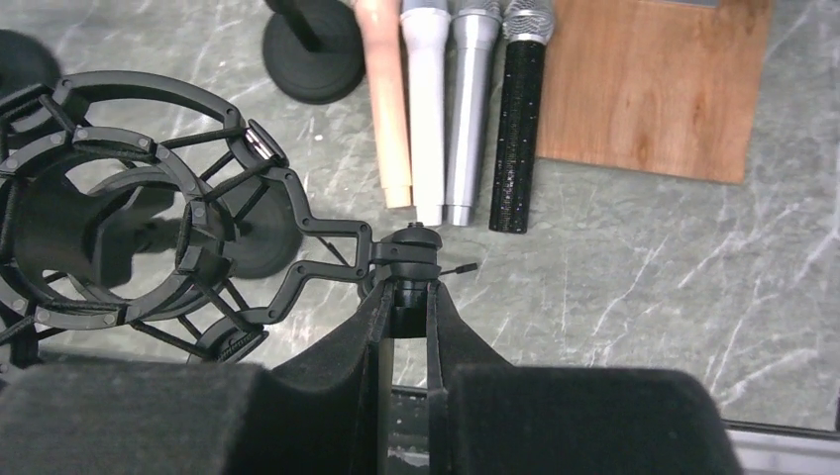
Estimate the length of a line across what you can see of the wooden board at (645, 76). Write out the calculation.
Real size ≈ 21.9 cm
Edge pixels: (547, 62), (757, 93)
Size in the image = √((757 − 547)² + (93 − 62)²) = 212 px
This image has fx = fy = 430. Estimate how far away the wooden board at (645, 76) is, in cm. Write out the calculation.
Depth = focal length × real size ÷ size in the image = 430 × 21.9 ÷ 212 = 44.4 cm
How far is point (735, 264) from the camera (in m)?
0.456
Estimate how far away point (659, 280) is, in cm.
45.7
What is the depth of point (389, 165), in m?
0.427
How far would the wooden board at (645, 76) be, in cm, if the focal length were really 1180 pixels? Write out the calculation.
Depth = focal length × real size ÷ size in the image = 1180 × 21.9 ÷ 212 = 121.9 cm
